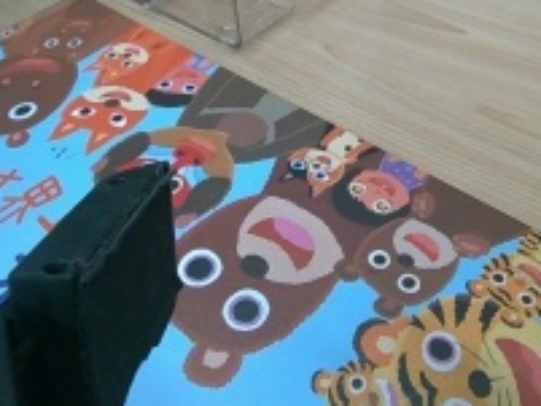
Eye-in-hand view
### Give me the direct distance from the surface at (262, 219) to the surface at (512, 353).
Around 2.8 inches

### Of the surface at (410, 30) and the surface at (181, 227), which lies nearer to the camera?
The surface at (181, 227)

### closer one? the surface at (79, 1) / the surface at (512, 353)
The surface at (512, 353)

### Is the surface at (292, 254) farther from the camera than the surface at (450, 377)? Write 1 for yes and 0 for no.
1

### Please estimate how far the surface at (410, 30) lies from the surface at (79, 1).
Around 6.6 inches

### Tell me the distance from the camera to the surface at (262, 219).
Around 6.4 inches

